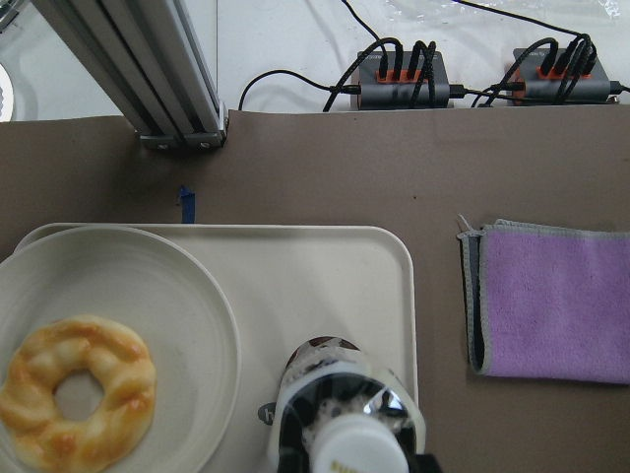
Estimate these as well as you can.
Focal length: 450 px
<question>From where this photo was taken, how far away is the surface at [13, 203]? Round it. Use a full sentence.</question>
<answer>In camera coordinates, the surface at [13, 203] has a depth of 36 cm.</answer>
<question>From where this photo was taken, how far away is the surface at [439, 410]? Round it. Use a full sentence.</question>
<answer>In camera coordinates, the surface at [439, 410] has a depth of 34 cm.</answer>
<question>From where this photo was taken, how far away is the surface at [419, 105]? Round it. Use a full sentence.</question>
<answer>In camera coordinates, the surface at [419, 105] has a depth of 47 cm.</answer>
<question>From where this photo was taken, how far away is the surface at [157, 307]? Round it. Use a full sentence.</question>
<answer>In camera coordinates, the surface at [157, 307] has a depth of 34 cm.</answer>
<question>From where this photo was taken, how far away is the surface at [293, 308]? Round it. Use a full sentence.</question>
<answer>In camera coordinates, the surface at [293, 308] has a depth of 35 cm.</answer>
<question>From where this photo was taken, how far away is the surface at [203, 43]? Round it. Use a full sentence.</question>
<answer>In camera coordinates, the surface at [203, 43] has a depth of 51 cm.</answer>
